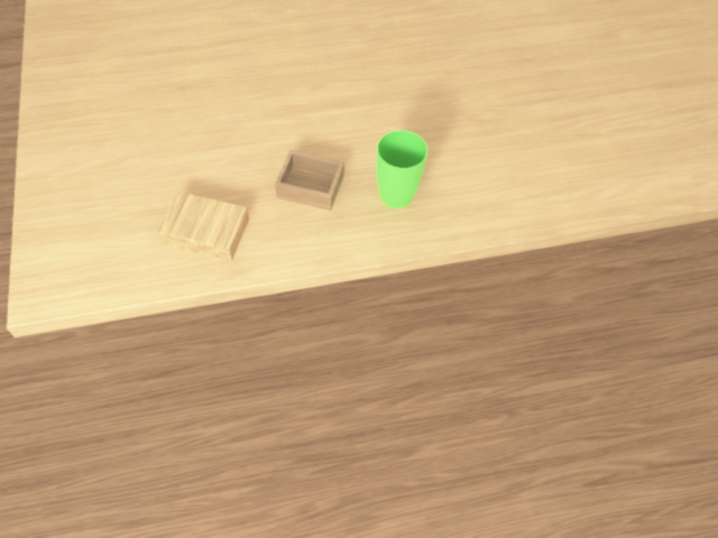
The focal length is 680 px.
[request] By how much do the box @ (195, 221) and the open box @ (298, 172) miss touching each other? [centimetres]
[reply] 5.4 cm
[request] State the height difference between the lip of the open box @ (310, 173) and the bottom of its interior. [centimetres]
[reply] 2.5 cm
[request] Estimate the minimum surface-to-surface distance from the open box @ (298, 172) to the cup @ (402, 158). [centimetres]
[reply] 5.3 cm
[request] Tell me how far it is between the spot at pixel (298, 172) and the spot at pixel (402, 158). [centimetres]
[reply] 15.5 cm
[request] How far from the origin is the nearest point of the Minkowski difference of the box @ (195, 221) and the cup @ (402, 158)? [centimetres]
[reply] 18.6 cm
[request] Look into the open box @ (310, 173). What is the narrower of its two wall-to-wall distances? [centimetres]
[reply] 5.6 cm
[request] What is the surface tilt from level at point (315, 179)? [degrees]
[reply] 0 deg
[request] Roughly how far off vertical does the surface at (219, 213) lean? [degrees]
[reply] 90 deg
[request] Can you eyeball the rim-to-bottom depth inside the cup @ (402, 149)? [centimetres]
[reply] 9.7 cm
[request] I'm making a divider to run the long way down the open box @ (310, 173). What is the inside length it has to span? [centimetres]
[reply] 7.1 cm
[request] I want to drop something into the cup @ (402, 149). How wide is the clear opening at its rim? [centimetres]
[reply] 6.6 cm
